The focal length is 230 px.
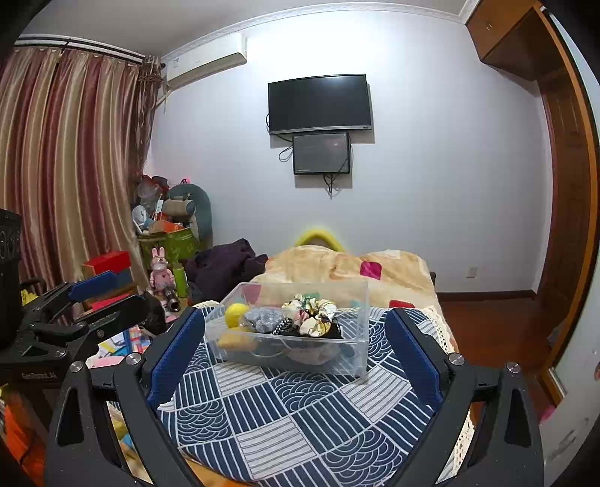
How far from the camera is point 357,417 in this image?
21.9 cm

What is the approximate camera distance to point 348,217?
164.2 centimetres

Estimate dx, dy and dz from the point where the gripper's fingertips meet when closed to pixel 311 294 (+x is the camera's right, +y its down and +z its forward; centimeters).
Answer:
(3.4, 5.1, 31.1)

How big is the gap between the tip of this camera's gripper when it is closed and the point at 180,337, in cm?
6.6

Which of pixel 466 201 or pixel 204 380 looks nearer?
pixel 204 380

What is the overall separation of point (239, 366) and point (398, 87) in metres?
1.851

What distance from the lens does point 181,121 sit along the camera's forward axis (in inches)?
69.55

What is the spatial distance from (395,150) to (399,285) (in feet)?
3.572

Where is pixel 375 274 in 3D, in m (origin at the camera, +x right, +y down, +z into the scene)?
(0.312, 0.095, 0.835)

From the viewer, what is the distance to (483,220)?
1.333m

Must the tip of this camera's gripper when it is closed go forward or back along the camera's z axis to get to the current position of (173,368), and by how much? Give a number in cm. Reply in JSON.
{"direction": "back", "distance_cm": 5.2}

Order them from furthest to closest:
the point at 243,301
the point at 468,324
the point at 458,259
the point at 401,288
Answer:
the point at 458,259 → the point at 468,324 → the point at 401,288 → the point at 243,301

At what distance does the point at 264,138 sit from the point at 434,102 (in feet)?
4.380

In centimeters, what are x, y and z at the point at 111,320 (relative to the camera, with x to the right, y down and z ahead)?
(-10.1, 4.0, 9.5)

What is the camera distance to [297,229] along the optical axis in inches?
69.87

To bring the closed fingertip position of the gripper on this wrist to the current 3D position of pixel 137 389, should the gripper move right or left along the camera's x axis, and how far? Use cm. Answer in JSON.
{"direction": "left", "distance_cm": 5.2}

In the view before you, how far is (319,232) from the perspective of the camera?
1718mm

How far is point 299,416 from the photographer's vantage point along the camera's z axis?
0.759 ft

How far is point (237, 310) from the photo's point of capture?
36.9 centimetres

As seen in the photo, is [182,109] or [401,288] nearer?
[401,288]

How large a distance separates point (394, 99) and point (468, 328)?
1715mm

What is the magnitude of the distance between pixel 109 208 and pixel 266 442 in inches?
78.21

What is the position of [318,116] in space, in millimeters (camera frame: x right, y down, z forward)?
(178, -924, 1421)

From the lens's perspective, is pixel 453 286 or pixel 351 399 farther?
pixel 453 286

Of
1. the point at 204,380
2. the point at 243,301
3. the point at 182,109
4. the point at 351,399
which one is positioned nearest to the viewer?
the point at 351,399

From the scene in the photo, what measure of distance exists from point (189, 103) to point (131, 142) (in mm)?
664

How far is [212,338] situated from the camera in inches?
13.07
